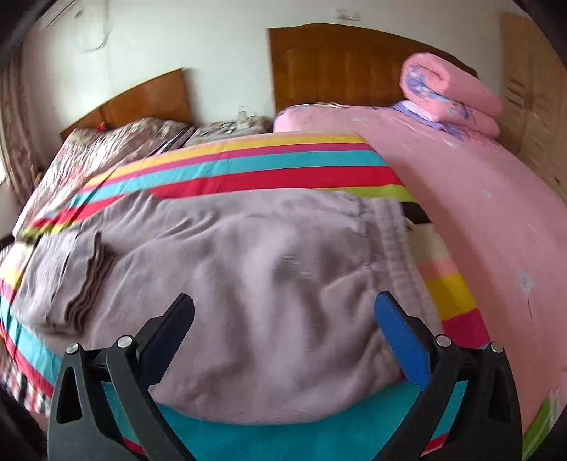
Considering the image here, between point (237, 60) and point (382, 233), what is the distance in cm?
152.8

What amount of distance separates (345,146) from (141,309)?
0.447 meters

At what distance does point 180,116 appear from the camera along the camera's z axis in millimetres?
1312

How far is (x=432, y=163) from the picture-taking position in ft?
1.880

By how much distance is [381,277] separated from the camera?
184 millimetres

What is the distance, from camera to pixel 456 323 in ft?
0.498

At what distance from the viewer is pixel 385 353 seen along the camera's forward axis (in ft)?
0.445

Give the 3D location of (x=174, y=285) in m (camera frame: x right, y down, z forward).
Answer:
(-0.113, 0.052, 0.200)

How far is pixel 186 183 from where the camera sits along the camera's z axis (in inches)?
14.21

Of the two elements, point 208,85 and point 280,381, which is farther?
point 208,85

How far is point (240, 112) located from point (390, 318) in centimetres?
141.8

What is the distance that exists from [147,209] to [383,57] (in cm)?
157.6

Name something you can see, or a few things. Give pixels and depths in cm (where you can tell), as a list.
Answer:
- rolled pink quilt [446,91]: 71.2 cm
- pink sheet [478,213]
- pants [247,268]: 20.9 cm
- waistband [397,248]: 20.4 cm

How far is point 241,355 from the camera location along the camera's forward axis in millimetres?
150

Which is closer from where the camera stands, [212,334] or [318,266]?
[212,334]

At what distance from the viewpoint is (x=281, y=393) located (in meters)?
0.126

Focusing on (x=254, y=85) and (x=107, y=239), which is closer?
(x=107, y=239)

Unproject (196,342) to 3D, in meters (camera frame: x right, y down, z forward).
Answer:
(-0.074, 0.091, 0.159)
